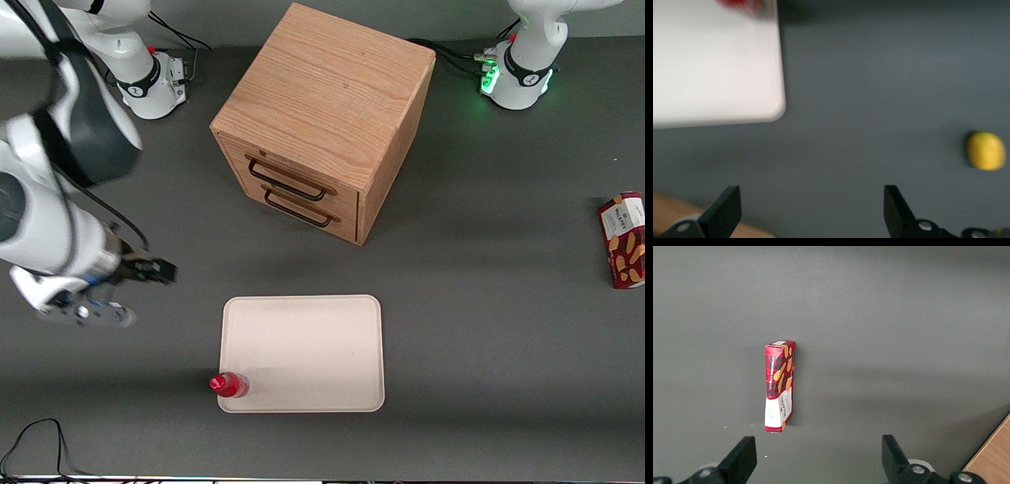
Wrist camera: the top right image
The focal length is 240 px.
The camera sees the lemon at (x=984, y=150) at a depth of 18 in.
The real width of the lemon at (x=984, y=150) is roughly 4 in.
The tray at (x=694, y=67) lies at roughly 18 in from the camera.
